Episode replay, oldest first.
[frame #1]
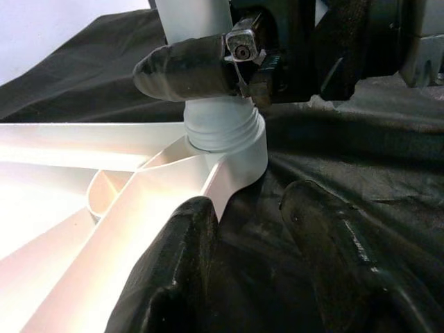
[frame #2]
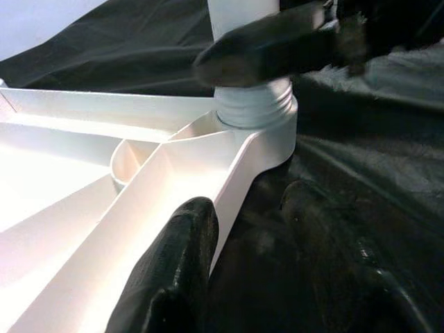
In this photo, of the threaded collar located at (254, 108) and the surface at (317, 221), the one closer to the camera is the surface at (317, 221).
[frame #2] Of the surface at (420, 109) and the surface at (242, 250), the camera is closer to the surface at (242, 250).
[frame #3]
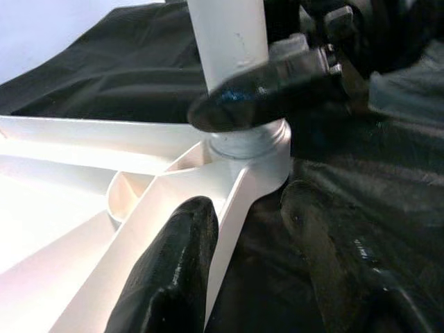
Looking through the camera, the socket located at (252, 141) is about 16.4 centimeters away.
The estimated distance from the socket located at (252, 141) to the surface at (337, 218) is 9.9 centimeters.
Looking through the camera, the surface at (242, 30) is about 13.0 centimeters away.
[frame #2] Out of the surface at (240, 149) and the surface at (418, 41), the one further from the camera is the surface at (240, 149).
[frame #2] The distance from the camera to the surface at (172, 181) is 19.3 centimeters.
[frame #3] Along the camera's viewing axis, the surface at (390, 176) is 18.2 centimeters out.
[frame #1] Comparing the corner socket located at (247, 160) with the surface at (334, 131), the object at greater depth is the surface at (334, 131).
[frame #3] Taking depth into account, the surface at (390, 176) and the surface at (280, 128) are 8.0 centimeters apart.
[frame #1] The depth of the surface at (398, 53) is 10.8 centimeters.
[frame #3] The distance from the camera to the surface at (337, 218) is 7.0 centimeters.
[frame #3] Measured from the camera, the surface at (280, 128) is 17.1 centimeters away.
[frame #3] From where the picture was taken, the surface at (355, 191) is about 18.1 centimeters away.
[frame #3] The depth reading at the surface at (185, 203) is 9.0 centimeters.
